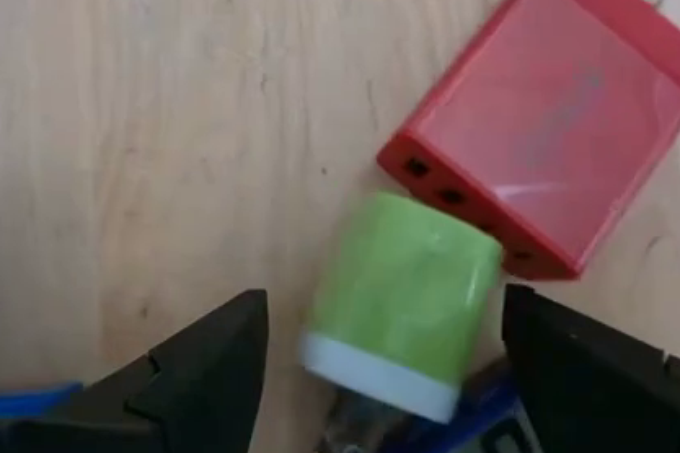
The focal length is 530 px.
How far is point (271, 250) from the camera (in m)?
0.115
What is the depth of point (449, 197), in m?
0.107
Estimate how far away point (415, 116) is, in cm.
9.8
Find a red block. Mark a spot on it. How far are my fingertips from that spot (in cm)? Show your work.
Where the fingertips would meet: pixel (384, 309), depth ≈ 10.9 cm
Red block: pixel (532, 142), depth ≈ 9.9 cm
Ahead = object depth - fingertip depth = 9.9 - 10.9 = -1.0 cm
Right of the fingertips ≈ 2.7 cm
Down from the fingertips ≈ -3.3 cm
Straight-line distance = √(ahead² + right² + down²) = √((-1.0)² + 2.7² + (-3.3)²) = 4.4 cm
